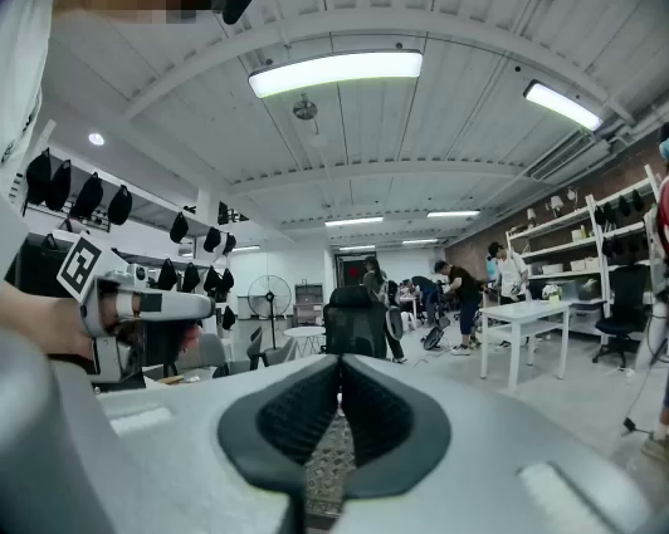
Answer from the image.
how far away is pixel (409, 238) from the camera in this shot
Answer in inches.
186.0 inches.
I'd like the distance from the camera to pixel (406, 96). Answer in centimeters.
138.4 centimeters.
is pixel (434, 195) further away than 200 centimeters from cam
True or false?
True.
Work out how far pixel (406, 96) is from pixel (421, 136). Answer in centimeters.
67.6 centimeters.
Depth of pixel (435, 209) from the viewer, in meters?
4.130 meters.
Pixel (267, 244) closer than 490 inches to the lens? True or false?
True.
